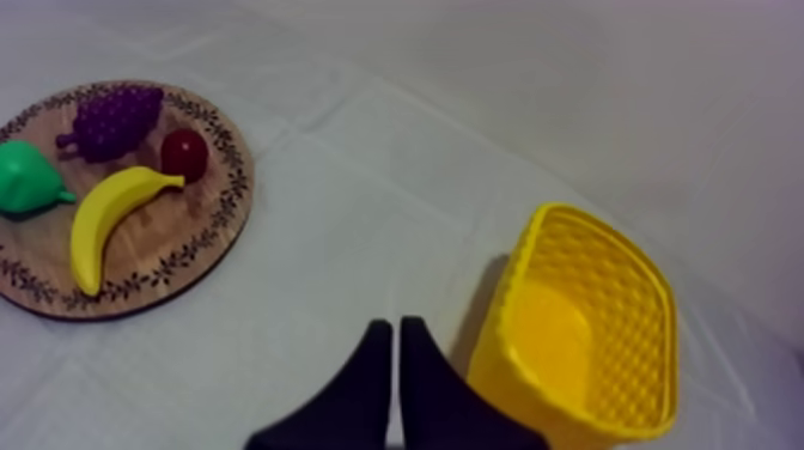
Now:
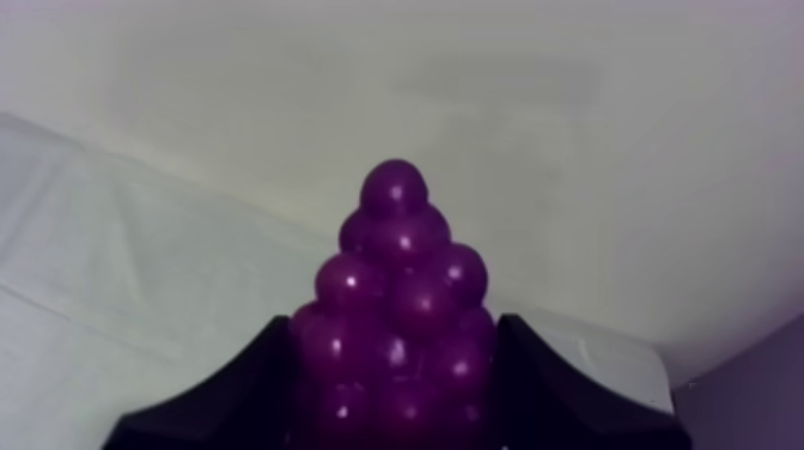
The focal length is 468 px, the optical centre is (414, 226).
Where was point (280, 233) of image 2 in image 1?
[537, 174]
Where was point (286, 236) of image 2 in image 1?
[542, 176]
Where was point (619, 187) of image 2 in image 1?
[781, 172]
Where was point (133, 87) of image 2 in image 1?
[448, 37]
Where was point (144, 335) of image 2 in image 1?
[439, 205]
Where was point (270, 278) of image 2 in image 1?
[532, 198]
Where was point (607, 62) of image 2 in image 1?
[776, 71]
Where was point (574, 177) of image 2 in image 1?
[752, 159]
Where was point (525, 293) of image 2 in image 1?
[705, 265]
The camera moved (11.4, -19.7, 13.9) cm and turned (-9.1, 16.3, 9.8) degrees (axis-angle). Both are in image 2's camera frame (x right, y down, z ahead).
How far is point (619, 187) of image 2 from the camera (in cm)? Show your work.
Same point in image 1: (781, 172)
Lens distortion: too large to triangulate
Estimated depth: about 46.3 cm
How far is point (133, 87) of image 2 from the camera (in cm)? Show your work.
Same point in image 1: (448, 37)
Lens distortion: too large to triangulate
Estimated depth: about 38.9 cm
